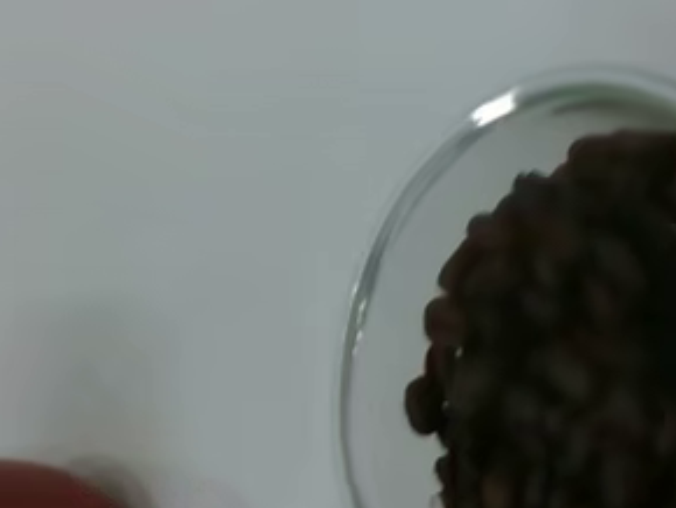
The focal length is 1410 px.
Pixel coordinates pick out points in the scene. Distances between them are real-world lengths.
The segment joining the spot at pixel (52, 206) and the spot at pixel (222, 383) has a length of 12 centimetres.
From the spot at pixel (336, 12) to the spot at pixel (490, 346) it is 18 centimetres.
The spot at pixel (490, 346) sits 21 centimetres from the camera.
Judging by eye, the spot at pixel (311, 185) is 37 centimetres from the camera.
